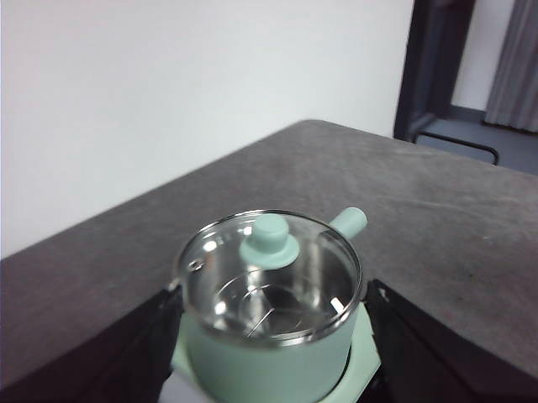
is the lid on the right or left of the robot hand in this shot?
left
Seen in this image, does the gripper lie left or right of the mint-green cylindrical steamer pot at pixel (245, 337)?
right
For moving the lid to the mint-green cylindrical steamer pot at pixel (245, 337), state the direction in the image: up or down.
down
